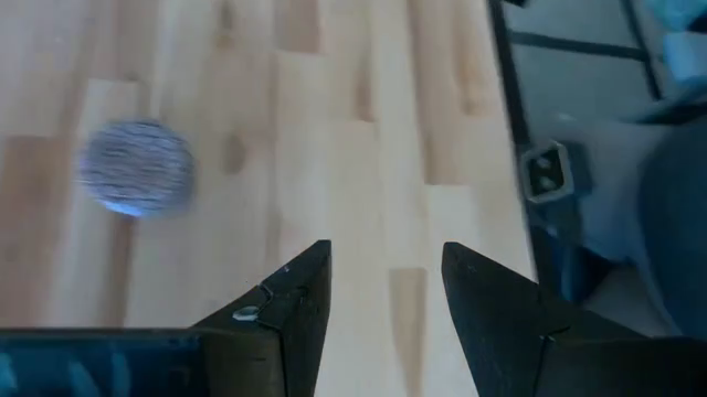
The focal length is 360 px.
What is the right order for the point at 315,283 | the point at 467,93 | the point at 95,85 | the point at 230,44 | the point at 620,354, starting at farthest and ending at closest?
the point at 467,93 → the point at 230,44 → the point at 95,85 → the point at 315,283 → the point at 620,354

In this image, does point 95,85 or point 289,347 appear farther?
point 95,85

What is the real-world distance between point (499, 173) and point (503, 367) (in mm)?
291

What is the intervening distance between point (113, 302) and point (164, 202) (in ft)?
0.246

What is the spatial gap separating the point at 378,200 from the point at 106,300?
0.669 feet

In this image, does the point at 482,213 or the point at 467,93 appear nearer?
the point at 482,213

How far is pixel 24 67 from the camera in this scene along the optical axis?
0.854 ft

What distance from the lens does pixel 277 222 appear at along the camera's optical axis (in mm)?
273

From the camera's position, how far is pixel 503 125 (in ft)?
1.165

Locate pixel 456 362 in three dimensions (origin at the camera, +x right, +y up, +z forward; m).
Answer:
(0.078, -0.124, 0.275)

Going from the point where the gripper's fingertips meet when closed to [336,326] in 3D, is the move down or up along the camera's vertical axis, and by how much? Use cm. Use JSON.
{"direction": "down", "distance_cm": 7.3}

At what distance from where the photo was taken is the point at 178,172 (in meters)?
0.226

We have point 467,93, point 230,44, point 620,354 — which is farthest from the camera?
point 467,93

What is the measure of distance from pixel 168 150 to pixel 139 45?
12.3 cm

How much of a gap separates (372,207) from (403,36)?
18.4cm

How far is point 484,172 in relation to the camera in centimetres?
33.3

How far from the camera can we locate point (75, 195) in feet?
0.799

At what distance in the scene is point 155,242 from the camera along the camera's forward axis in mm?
248

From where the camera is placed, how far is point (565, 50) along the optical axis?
1729 millimetres

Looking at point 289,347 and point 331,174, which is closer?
point 289,347

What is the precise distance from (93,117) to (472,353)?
30.0 cm

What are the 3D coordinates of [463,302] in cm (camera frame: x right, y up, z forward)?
(2.7, -2.6, 9.1)

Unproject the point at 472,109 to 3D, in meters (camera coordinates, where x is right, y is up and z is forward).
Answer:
(0.114, 0.091, 0.351)

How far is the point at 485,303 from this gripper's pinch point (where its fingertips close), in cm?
3.6

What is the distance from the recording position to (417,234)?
0.298 metres

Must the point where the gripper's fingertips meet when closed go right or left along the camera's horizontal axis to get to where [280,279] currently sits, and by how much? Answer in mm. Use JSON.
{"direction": "left", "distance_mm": 27}

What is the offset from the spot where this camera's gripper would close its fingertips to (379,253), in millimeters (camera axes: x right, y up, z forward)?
(8, -22, 176)
